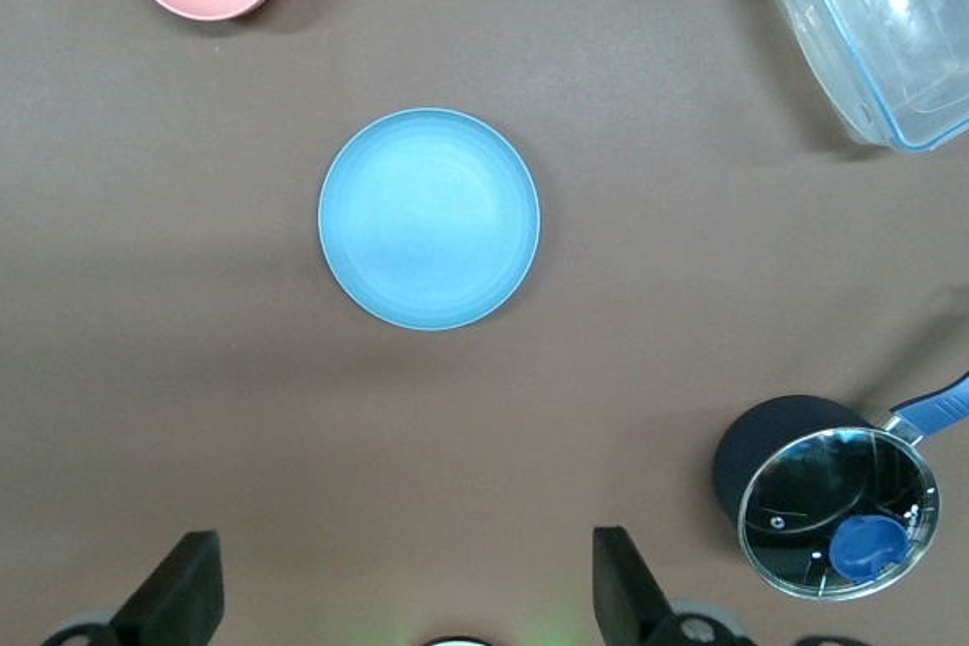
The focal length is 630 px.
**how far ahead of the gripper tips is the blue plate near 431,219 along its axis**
That'd be 17.3 inches.

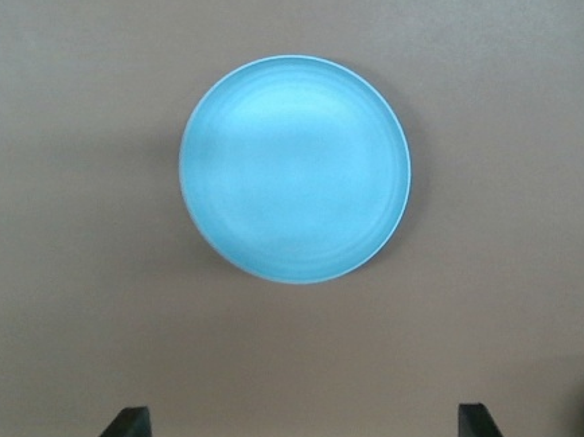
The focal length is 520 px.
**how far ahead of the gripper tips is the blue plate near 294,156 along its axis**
That'd be 12.3 inches.

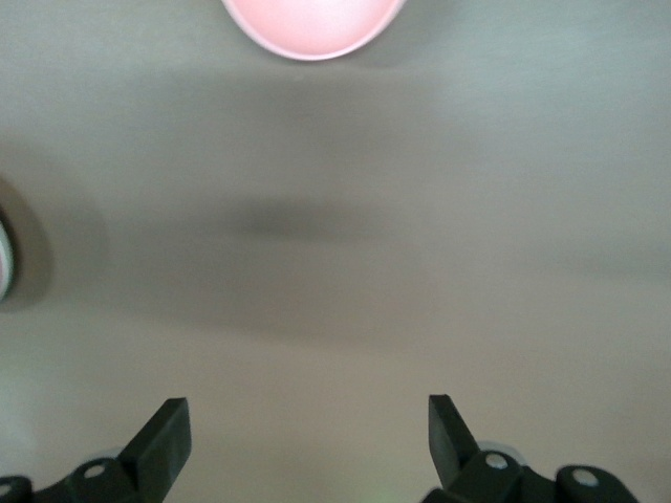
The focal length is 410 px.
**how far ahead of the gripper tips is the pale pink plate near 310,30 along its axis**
That'd be 7.0 inches.

